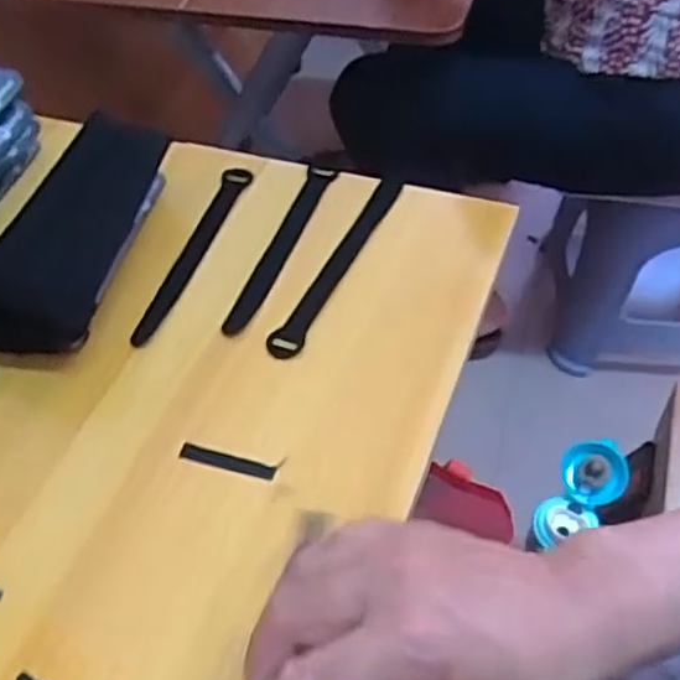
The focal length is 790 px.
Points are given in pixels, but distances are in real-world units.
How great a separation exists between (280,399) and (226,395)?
0.035 m

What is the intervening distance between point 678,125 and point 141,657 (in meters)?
0.724

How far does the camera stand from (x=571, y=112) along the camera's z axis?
82.7 centimetres

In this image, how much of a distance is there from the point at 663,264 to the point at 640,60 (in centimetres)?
37.1

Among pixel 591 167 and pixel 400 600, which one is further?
pixel 591 167

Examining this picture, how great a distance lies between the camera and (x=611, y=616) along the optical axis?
300 mm

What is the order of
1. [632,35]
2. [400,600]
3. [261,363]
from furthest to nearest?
1. [632,35]
2. [261,363]
3. [400,600]

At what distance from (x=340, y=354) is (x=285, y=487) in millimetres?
109

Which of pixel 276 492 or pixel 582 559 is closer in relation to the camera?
pixel 582 559

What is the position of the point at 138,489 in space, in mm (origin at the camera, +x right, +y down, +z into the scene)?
(-119, 88, 464)

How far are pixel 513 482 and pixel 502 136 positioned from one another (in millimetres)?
578

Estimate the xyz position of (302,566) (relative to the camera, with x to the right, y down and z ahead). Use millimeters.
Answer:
(-15, 92, 318)

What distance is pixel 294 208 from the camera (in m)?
0.636

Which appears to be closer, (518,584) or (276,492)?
(518,584)

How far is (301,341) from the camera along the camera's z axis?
534 millimetres

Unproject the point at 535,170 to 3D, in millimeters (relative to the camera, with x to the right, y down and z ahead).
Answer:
(222, -192, 901)

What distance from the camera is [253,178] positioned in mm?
656

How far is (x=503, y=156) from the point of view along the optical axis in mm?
892

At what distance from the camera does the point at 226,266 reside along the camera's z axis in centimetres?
58.7

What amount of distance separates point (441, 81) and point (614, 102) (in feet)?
0.580

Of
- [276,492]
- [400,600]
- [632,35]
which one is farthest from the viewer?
[632,35]

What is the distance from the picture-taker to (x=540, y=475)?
122.4 centimetres

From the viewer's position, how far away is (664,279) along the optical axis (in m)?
1.106
